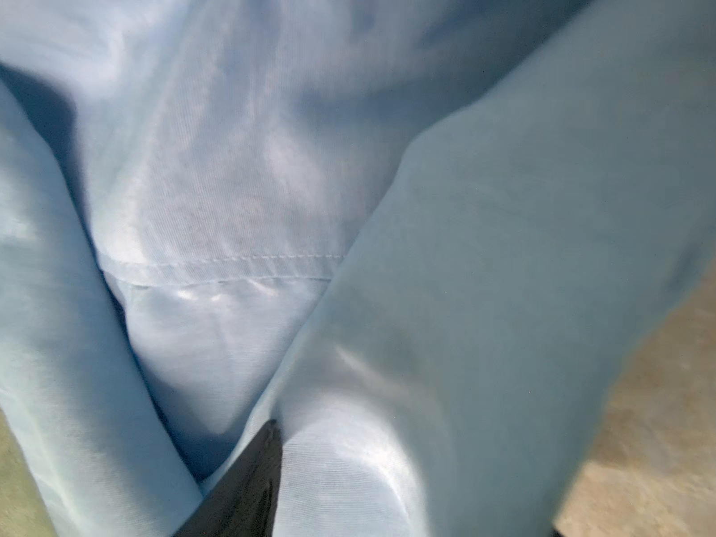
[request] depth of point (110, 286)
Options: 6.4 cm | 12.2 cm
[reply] 12.2 cm
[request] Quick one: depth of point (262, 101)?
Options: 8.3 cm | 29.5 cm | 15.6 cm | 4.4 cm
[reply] 8.3 cm
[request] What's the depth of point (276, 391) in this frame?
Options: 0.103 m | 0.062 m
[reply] 0.103 m
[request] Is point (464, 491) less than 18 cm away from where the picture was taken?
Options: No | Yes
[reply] Yes
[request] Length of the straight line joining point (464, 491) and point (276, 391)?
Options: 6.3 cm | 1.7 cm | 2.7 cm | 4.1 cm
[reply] 6.3 cm
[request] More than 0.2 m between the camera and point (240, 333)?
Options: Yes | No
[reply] No
